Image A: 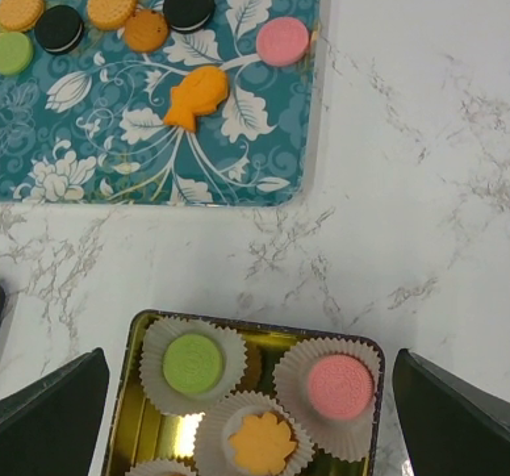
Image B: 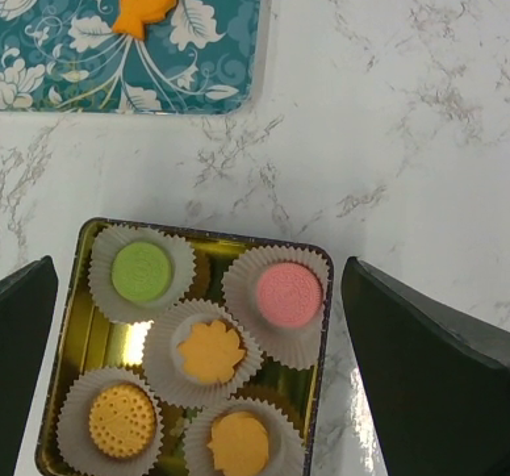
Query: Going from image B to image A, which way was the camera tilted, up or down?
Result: up
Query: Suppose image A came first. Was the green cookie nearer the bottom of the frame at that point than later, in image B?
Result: yes
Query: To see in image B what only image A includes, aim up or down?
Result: up
